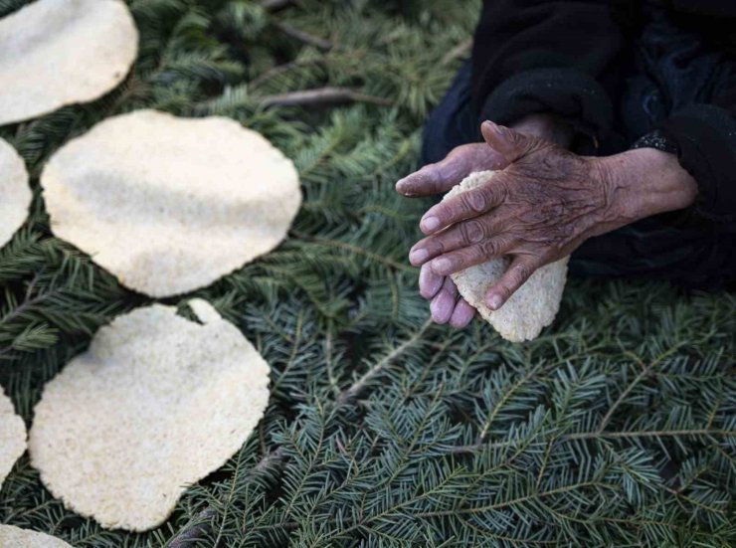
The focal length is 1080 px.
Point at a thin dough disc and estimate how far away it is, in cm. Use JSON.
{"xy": [170, 198], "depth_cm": 95.3}
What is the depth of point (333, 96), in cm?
110.8
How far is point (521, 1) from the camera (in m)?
0.905
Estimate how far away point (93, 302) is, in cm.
91.4
